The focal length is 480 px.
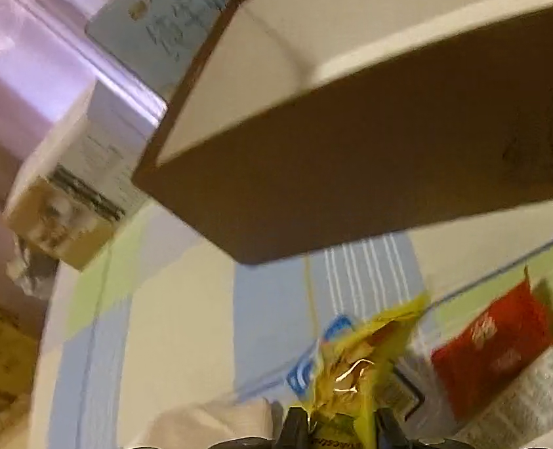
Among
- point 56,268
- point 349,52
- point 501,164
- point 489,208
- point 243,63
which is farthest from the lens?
point 56,268

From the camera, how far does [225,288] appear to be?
0.391 metres

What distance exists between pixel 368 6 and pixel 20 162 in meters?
1.579

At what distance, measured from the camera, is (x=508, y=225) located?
25.2 centimetres

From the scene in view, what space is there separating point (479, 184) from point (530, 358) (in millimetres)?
99

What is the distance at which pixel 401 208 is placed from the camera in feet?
0.922

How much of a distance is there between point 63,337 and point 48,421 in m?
0.112

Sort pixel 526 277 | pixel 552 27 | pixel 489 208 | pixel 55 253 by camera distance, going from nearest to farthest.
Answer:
1. pixel 552 27
2. pixel 526 277
3. pixel 489 208
4. pixel 55 253

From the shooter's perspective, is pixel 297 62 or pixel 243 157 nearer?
pixel 243 157

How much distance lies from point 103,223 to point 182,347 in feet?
0.882

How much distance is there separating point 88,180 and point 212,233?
0.275 meters

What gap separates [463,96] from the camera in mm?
201

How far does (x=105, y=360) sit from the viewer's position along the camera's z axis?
0.462 metres

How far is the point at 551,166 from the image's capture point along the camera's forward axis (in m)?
0.219

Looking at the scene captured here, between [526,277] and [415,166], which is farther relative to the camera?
[415,166]

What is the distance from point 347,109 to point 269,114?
0.039m

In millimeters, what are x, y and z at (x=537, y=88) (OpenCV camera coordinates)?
(109, -63, 185)

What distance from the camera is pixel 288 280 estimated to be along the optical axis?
34.6 cm

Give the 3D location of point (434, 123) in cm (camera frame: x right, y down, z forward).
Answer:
(7.2, -4.9, 21.9)

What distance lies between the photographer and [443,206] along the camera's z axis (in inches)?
10.60

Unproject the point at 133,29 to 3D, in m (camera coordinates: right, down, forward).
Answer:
(-0.146, -0.199, 0.454)

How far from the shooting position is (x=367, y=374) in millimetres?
131

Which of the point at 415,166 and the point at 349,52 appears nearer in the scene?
the point at 415,166
